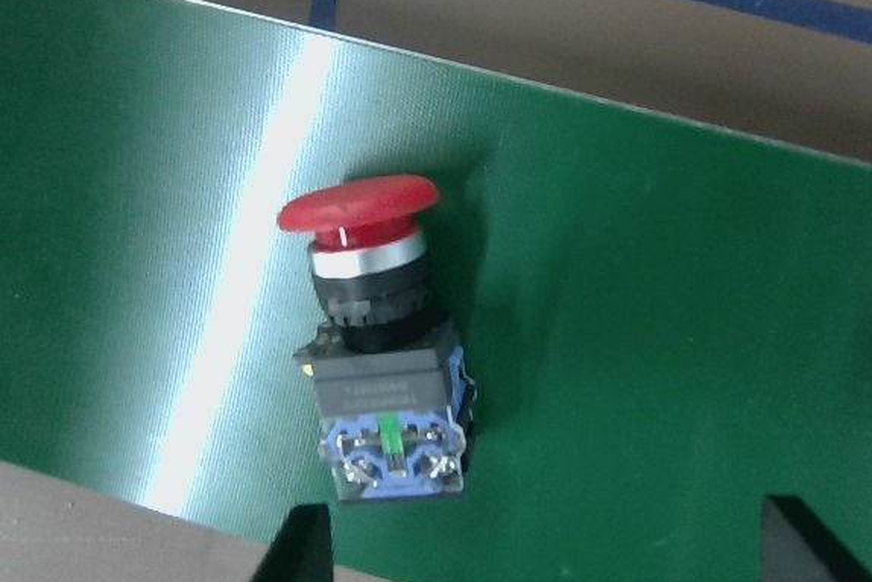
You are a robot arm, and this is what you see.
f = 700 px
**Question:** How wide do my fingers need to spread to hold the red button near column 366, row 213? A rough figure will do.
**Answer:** 16 mm

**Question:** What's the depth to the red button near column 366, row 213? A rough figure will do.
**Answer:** 158 mm

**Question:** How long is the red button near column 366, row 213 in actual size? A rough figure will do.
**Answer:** 37 mm

